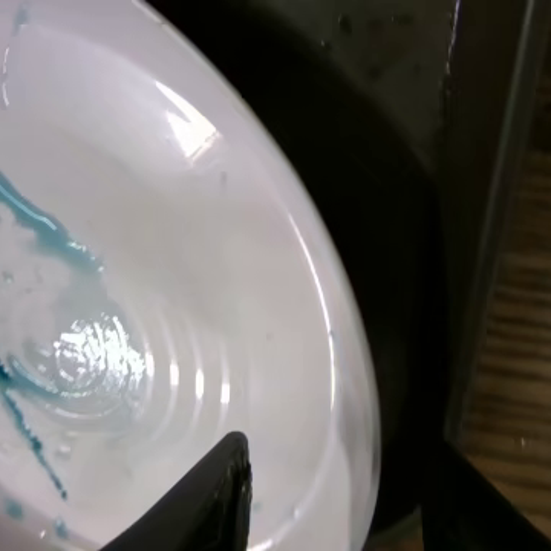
[request] I'm aiming for the white plate near x=175, y=320: left or right from here?
[reply] Left.
[request] What advance is still needed to bring the fingertips level with the white plate near x=175, y=320, in inches?
[reply] 1.1 inches.
